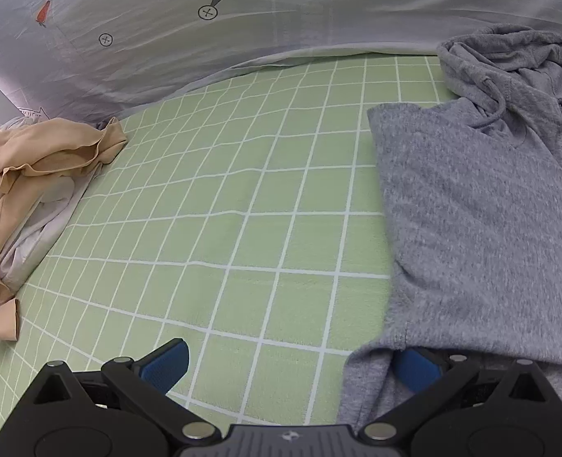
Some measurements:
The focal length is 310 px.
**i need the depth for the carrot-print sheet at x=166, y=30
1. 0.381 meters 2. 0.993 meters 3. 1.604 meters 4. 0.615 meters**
1

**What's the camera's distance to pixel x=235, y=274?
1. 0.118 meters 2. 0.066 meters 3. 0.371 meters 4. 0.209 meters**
4

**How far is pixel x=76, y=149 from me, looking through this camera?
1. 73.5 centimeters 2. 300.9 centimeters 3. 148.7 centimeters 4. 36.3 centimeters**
4

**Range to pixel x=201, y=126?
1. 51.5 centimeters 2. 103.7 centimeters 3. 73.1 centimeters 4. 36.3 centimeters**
4

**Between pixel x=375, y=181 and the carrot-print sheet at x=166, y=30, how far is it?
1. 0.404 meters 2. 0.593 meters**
1

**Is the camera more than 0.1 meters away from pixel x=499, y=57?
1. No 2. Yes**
2

